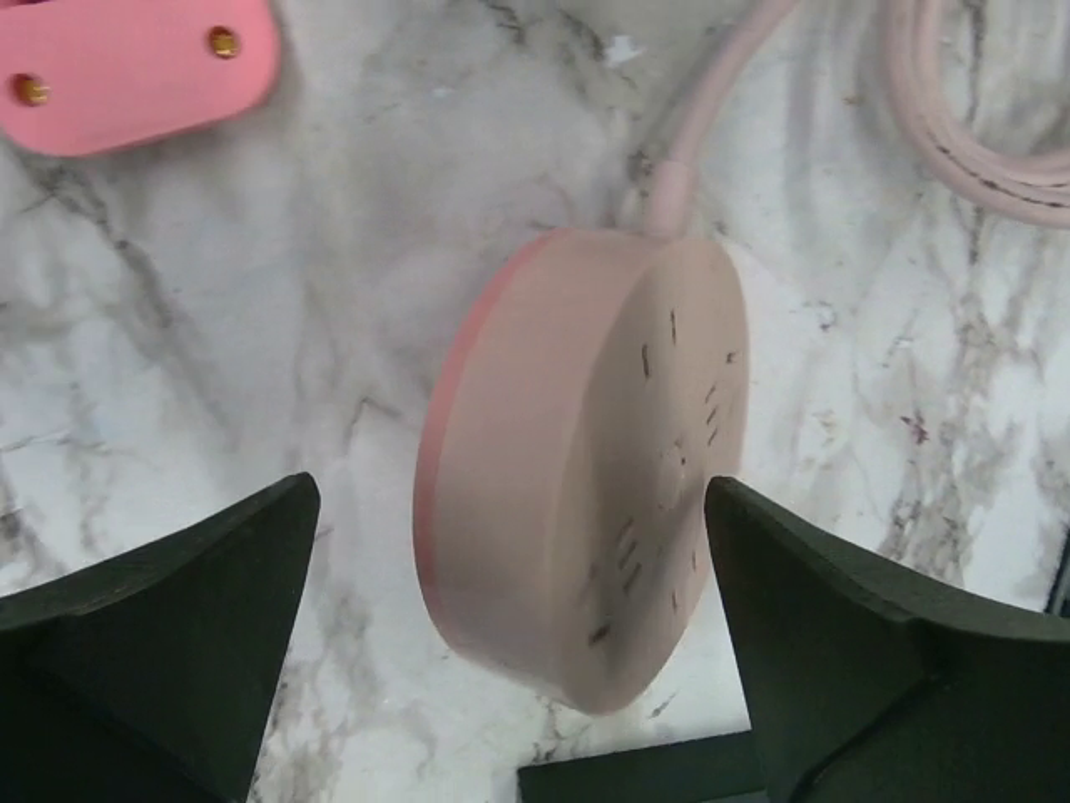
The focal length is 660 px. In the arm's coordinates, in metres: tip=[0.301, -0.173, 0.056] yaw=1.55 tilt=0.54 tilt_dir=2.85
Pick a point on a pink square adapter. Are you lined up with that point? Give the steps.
Pink square adapter: at (102, 76)
Where the gripper would land: (510, 492)
Gap right in the picture ≈ -0.075 m
Gap up in the picture ≈ 0.086 m
Picture right, in the arm's axes = (cos(yaw), sin(yaw)) = (cos(1.55), sin(1.55)) = (0.021, 1.000)
Picture up, in the arm's axes = (-sin(yaw), cos(yaw)) = (-1.000, 0.021)
Move = gap right * picture right + gap up * picture up = -0.075 * (0.021, 1.000) + 0.086 * (-1.000, 0.021) = (-0.088, -0.073) m
Goal = tip + move = (0.301, -0.173) + (-0.088, -0.073) = (0.213, -0.246) m
Length of the move = sqrt((-0.088)^2 + (-0.073)^2) = 0.114 m
Lined up (within 0.02 m)? 0.114 >= 0.02, so no
